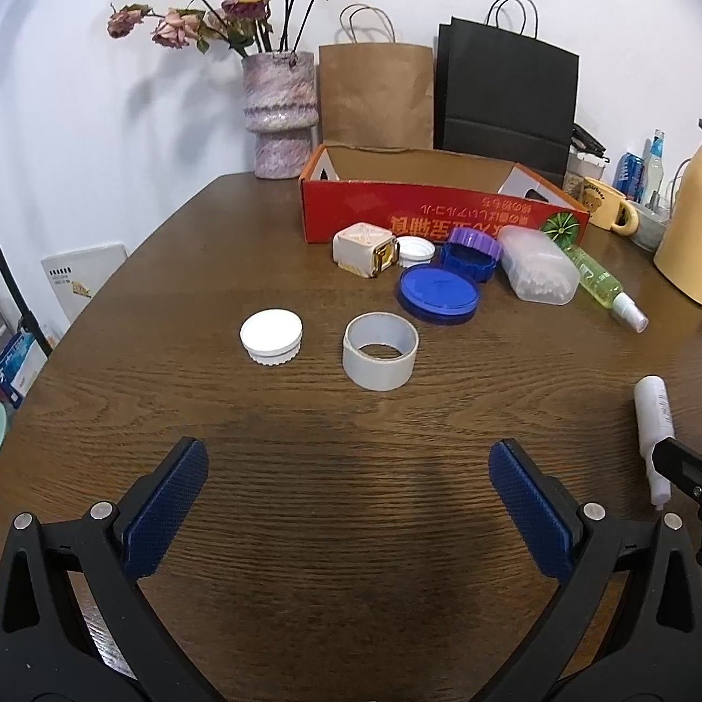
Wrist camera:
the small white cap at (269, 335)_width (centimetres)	4
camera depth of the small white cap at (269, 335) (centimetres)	21
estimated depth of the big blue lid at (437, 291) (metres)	0.25
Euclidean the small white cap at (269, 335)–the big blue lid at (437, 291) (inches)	5
